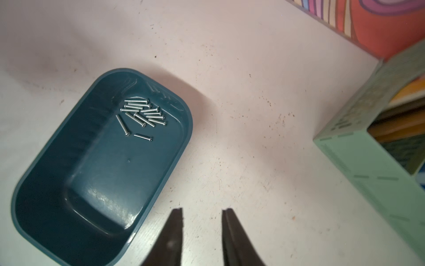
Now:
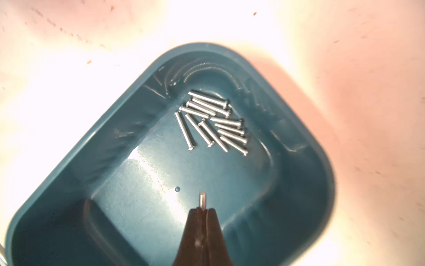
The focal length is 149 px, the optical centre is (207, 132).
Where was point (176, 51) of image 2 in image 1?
[105, 75]
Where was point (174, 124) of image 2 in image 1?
[119, 120]
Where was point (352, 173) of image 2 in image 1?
[227, 117]
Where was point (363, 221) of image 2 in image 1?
[243, 141]
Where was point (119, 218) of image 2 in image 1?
[90, 193]
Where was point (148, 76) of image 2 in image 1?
[93, 89]
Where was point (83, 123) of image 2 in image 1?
hidden
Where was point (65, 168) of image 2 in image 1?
[50, 146]
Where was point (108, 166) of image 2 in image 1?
[78, 156]
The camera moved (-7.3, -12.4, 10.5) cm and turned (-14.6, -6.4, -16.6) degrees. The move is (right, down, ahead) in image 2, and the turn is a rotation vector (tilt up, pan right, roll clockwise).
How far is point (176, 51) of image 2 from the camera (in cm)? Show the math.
Same point in image 1: (105, 75)
Lens distortion: small, but non-square pixels can throw off triangulation
Depth ≈ 10.6 cm
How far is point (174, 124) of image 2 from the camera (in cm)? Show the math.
Same point in image 1: (119, 120)
Lens distortion: small
Corrected for the turn = (119, 120) rotated by (14.6, 6.4, 16.6) degrees = (147, 59)
Shift in y = 59 − 124 = -65 px
Pixels from centre = 59 − 132 = -73 px
Depth = (focal length × move down − pixels from centre × move ahead) / shift = (149 × (-12.4) − (-73) × 10.5) / (-65) = (-1847.6 − (-766.5)) / (-65) = -1081.1 / (-65) = 16.6 cm
